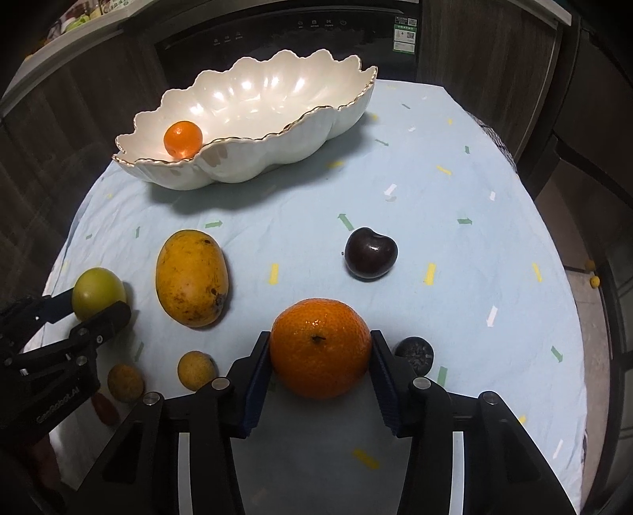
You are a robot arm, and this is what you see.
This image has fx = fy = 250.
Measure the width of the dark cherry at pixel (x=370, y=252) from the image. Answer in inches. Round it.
1 inch
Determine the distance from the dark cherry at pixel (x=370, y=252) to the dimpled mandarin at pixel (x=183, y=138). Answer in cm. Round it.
21 centimetres
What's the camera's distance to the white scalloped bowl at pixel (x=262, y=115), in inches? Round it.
10 inches
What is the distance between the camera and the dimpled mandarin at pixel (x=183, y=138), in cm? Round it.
19 centimetres
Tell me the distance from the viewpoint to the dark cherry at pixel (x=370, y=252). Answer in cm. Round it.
13 centimetres
